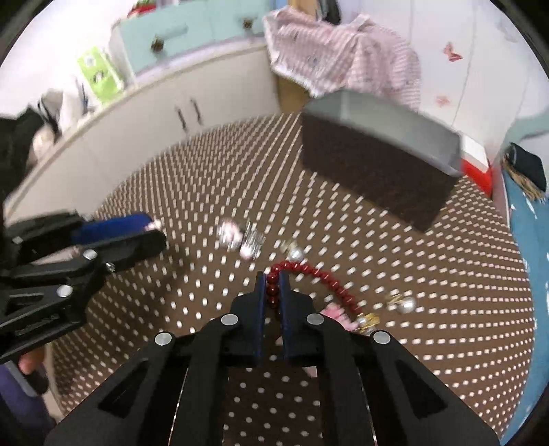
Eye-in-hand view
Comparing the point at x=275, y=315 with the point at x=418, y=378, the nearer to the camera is the point at x=418, y=378.
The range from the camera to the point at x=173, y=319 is 0.140 metres.
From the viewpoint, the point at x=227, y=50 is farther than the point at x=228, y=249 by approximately 0.495 metres.
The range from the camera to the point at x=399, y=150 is 0.124 metres.
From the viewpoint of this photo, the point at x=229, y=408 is 0.099 metres away.
